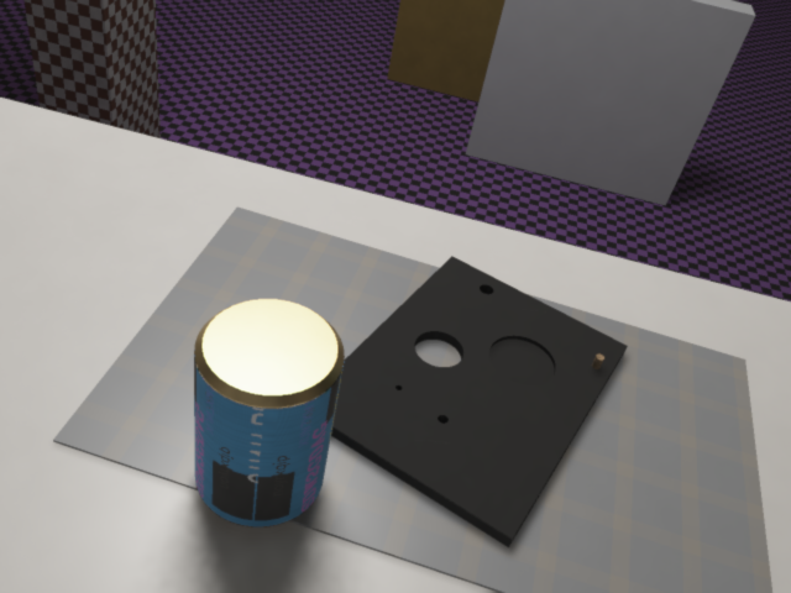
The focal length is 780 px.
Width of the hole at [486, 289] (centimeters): 1
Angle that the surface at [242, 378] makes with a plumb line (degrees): 90
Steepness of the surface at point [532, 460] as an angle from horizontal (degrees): 0
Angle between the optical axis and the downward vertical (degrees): 49
